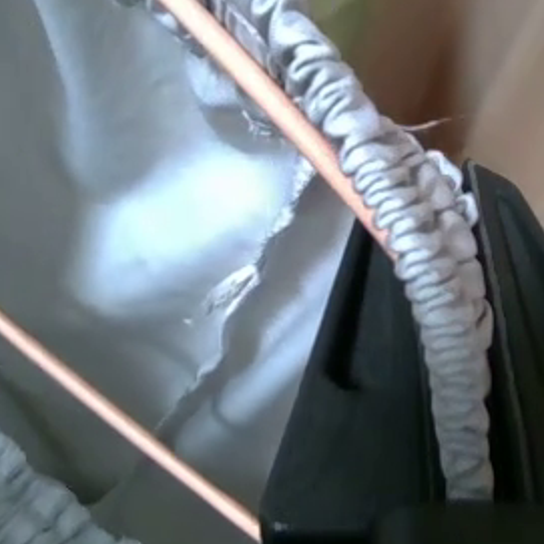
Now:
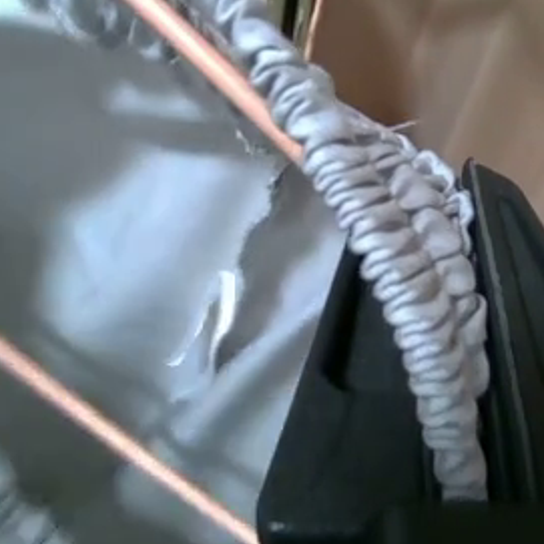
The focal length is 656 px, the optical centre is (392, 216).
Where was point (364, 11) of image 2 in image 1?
out of view
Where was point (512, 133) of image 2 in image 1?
out of view
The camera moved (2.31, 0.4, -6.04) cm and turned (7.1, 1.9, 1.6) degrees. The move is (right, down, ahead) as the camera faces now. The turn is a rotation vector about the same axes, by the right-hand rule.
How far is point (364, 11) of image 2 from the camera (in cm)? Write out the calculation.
Match in image 1: out of view, so can't triangulate
Depth ~ 60.8 cm
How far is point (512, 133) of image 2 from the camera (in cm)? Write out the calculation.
Match in image 1: out of view, so can't triangulate
Depth ~ 61.3 cm
